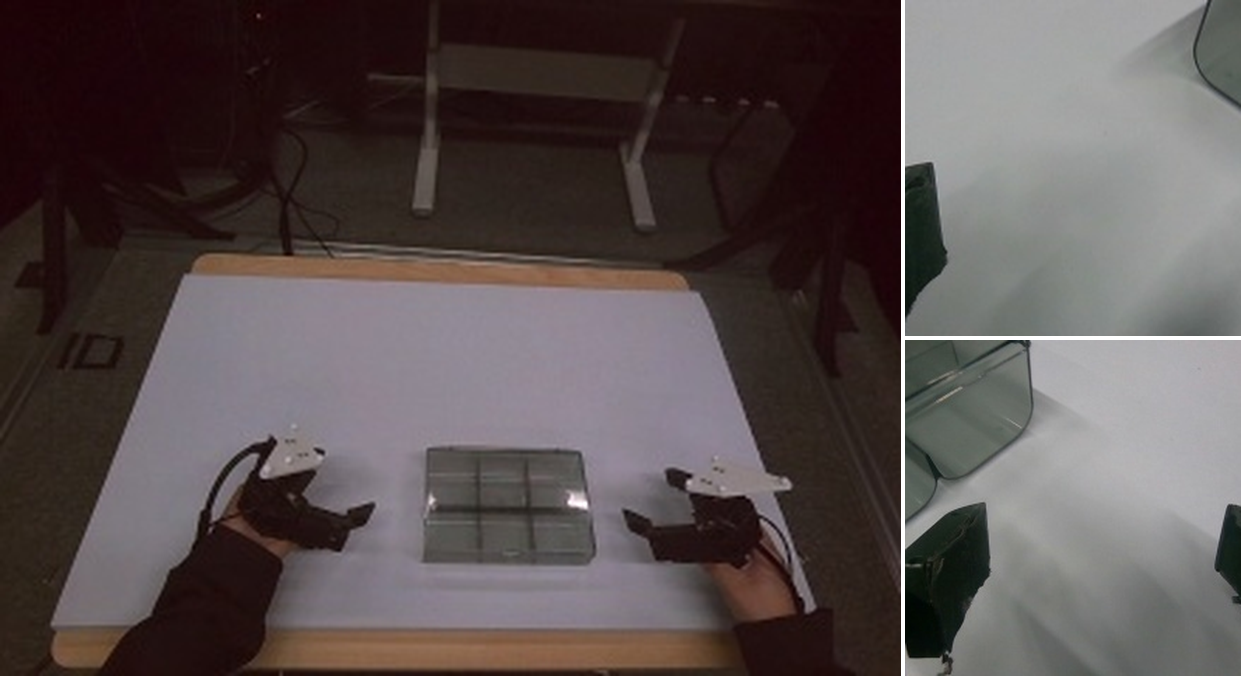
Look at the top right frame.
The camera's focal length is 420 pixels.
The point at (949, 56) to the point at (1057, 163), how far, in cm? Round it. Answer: 7 centimetres
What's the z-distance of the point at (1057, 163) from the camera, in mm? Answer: It's 149 millimetres away.
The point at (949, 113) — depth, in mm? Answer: Somewhere near 160 millimetres.
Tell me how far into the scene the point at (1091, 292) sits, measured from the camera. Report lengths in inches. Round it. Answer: Estimated at 5 inches.
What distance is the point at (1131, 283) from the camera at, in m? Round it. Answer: Its depth is about 0.13 metres.
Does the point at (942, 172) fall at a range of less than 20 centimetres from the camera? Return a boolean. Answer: true
